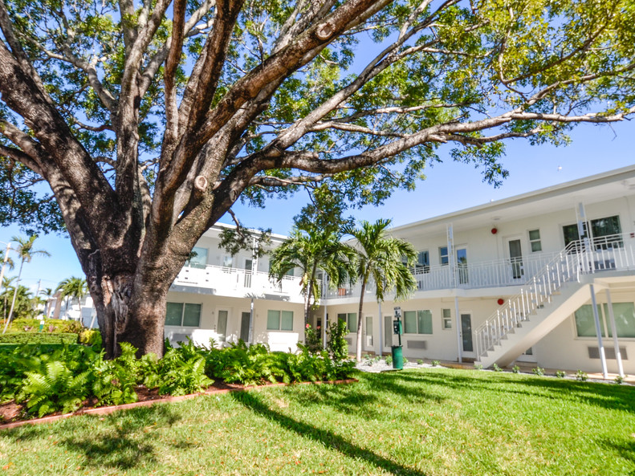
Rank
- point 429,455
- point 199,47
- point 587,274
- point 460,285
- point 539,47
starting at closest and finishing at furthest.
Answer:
point 429,455 < point 539,47 < point 199,47 < point 587,274 < point 460,285

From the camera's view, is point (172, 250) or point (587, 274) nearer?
point (172, 250)

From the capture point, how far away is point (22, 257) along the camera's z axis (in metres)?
36.3

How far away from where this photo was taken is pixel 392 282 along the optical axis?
1478 centimetres

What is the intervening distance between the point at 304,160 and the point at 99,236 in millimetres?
4235

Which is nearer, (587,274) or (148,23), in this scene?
(148,23)

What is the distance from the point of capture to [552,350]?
15020mm

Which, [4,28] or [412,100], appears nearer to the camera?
[4,28]

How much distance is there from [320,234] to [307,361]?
695cm

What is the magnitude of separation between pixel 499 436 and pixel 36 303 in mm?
76977

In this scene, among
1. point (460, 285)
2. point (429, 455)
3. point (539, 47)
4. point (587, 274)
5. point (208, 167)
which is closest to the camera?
point (429, 455)

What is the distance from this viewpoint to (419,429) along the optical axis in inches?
211

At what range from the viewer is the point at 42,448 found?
4.01m

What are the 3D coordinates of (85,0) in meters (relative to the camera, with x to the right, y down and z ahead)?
(-6.30, -6.42, 9.33)

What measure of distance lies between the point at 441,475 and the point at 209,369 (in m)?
5.39

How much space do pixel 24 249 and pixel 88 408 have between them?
40449mm

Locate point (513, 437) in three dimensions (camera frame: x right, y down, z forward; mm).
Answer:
(2653, 2731, 5216)

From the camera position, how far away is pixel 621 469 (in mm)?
4307

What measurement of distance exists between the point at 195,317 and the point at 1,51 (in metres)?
15.2

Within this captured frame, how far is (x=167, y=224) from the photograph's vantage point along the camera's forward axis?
5.81 m

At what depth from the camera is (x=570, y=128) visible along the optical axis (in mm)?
8712

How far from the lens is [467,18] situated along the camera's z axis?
8.51 metres

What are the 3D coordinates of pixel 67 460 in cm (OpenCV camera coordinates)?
(-274, 242, 374)
